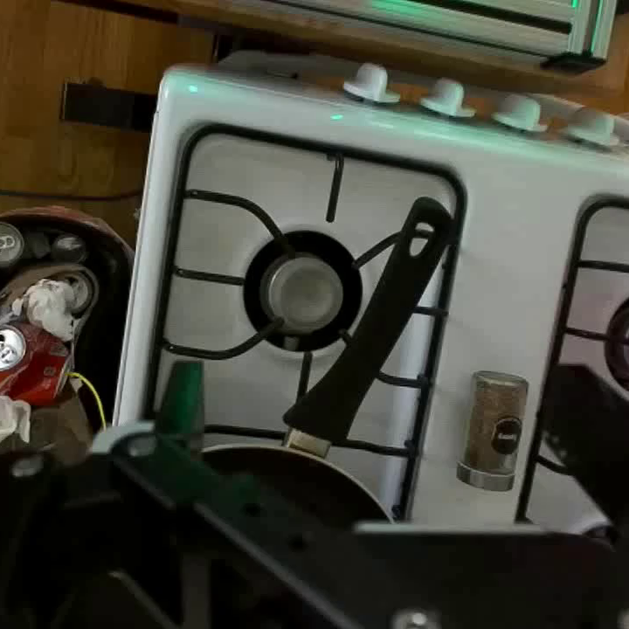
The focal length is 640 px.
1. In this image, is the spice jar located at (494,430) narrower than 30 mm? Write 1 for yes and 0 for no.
0
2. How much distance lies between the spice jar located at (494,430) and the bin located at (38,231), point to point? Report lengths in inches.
approximately 25.6 in
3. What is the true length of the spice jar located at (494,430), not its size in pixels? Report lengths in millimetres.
approximately 97 mm
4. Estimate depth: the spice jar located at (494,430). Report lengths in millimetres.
approximately 527 mm
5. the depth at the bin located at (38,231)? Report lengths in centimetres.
approximately 89.1 cm
